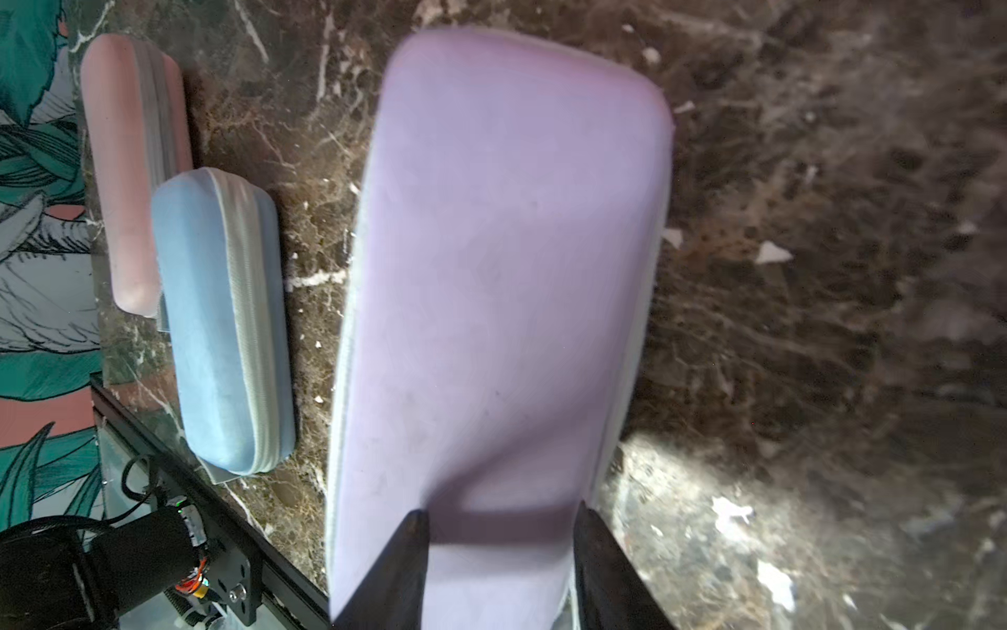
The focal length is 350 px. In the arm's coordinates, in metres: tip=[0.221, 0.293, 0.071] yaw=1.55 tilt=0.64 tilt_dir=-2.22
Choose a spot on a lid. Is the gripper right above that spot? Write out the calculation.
Lid: at (506, 245)
Going straight down, the gripper lands at: (500, 525)
Offset right in the image ≈ 0.003 m
Offset up in the image ≈ 0.068 m
Image right, in the arm's axes = (cos(yaw), sin(yaw)) = (cos(1.55), sin(1.55)) = (0.021, 1.000)
Image up, in the arm's axes = (-sin(yaw), cos(yaw)) = (-1.000, 0.021)
Move = offset right * image right + offset up * image up = 0.003 * (0.021, 1.000) + 0.068 * (-1.000, 0.021) = (-0.068, 0.004) m
New position = tip + move = (0.221, 0.293) + (-0.068, 0.004) = (0.153, 0.297) m
Length of the move = sqrt((-0.068)^2 + 0.004^2) = 0.068 m
Lined up (within 0.02 m)? 0.068 >= 0.02, so no
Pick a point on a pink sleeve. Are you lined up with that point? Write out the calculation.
Pink sleeve: at (136, 164)
Going straight down, the gripper lands at: (500, 525)
Offset right in the image ≈ -0.285 m
Offset up in the image ≈ 0.132 m
Image right, in the arm's axes = (cos(yaw), sin(yaw)) = (cos(1.55), sin(1.55)) = (0.021, 1.000)
Image up, in the arm's axes = (-sin(yaw), cos(yaw)) = (-1.000, 0.021)
Move = offset right * image right + offset up * image up = -0.285 * (0.021, 1.000) + 0.132 * (-1.000, 0.021) = (-0.138, -0.282) m
New position = tip + move = (0.221, 0.293) + (-0.138, -0.282) = (0.083, 0.011) m
Length of the move = sqrt((-0.138)^2 + (-0.282)^2) = 0.314 m
Lined up (within 0.02 m)? 0.314 >= 0.02, so no
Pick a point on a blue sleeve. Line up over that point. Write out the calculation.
Blue sleeve: at (217, 327)
Going straight down, the gripper lands at: (500, 525)
Offset right in the image ≈ -0.194 m
Offset up in the image ≈ 0.036 m
Image right, in the arm's axes = (cos(yaw), sin(yaw)) = (cos(1.55), sin(1.55)) = (0.021, 1.000)
Image up, in the arm's axes = (-sin(yaw), cos(yaw)) = (-1.000, 0.021)
Move = offset right * image right + offset up * image up = -0.194 * (0.021, 1.000) + 0.036 * (-1.000, 0.021) = (-0.040, -0.193) m
New position = tip + move = (0.221, 0.293) + (-0.040, -0.193) = (0.181, 0.100) m
Length of the move = sqrt((-0.040)^2 + (-0.193)^2) = 0.197 m
Already lined up (within 0.02 m)? 0.197 >= 0.02, so no
